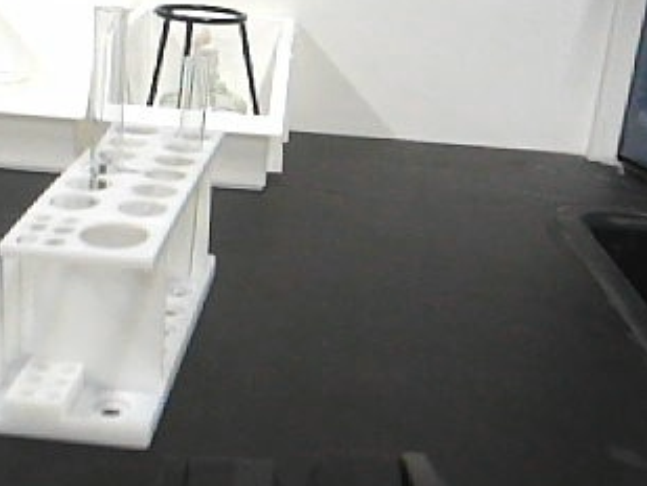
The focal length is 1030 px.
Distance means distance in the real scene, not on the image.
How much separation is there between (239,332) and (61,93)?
0.511 metres

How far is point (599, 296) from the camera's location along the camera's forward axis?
0.706 meters

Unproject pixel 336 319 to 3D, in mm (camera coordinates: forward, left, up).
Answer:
(631, -8, -47)

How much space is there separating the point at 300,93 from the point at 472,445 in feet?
1.965

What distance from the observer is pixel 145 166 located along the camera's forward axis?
1.844 ft

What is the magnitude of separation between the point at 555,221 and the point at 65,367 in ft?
1.579

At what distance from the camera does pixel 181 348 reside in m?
0.556

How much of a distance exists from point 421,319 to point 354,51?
45.6cm

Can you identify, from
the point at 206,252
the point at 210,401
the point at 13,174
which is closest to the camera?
the point at 210,401

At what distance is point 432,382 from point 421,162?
44.5 centimetres

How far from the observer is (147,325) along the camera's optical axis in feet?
1.591

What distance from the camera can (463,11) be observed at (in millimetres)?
1021

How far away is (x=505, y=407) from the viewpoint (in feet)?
1.796

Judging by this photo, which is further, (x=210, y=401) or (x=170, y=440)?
(x=210, y=401)

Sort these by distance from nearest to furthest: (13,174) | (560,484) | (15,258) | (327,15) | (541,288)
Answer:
(15,258) → (560,484) → (541,288) → (13,174) → (327,15)

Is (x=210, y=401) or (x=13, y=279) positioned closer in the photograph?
(x=13, y=279)

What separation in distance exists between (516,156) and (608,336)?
1.368 ft

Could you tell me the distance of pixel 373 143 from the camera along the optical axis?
103.3 cm

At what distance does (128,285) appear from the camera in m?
0.470

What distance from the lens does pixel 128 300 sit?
0.474 meters

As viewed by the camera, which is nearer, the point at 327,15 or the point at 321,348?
the point at 321,348

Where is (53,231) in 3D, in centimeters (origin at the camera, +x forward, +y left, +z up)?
(46.7, 12.2, 0.5)

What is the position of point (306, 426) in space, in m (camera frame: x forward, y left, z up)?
(0.509, 0.008, -0.090)
